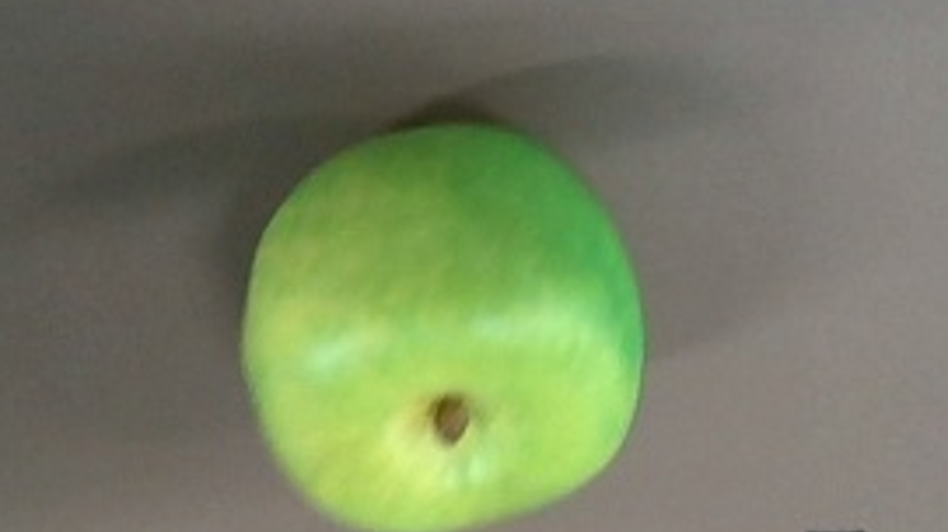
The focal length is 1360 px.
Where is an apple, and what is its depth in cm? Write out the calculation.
Position in the image: (442, 330)
Endpoints: (383, 138), (498, 520)
Apparent size = √((498 - 383)² + (520 - 138)²) = 399 px
True size ≈ 8.2 cm
Distance = focal length × true size / apparent size = 1360 × 8.2 / 399 = 27.9 cm
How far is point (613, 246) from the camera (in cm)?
28.3
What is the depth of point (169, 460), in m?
0.349
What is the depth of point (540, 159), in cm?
28.8
